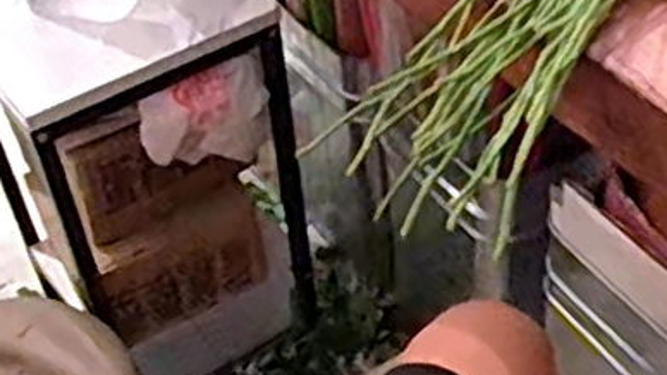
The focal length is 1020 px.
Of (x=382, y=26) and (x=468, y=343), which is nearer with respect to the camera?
(x=468, y=343)

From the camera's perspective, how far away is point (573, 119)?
0.670 m

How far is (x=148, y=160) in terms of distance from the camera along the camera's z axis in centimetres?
118.4

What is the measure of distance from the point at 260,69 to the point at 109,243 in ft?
0.938

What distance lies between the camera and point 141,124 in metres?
1.137

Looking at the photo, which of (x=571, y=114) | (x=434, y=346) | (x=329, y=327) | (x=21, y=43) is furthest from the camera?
(x=329, y=327)

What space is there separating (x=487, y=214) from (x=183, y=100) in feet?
1.228

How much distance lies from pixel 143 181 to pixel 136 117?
89mm

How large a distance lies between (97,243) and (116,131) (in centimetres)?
15.5

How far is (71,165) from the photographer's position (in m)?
1.188

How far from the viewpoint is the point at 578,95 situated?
2.184 feet

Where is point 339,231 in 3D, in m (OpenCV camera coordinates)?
(0.010, 0.067, 1.558)

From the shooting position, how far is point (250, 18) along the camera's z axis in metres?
1.149

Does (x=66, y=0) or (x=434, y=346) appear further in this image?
(x=66, y=0)

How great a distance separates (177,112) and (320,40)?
25.4 centimetres

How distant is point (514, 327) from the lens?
856mm

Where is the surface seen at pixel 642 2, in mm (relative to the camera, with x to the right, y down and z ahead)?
(215, -128, 707)

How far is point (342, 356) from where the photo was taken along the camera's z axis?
1.438 metres

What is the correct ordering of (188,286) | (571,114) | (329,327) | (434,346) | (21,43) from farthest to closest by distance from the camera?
(329,327)
(188,286)
(21,43)
(434,346)
(571,114)

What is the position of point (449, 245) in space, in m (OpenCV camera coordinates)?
(0.160, 0.079, 1.394)

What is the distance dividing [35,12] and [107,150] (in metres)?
0.170

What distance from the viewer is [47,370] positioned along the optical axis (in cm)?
119.8

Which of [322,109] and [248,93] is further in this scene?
[322,109]
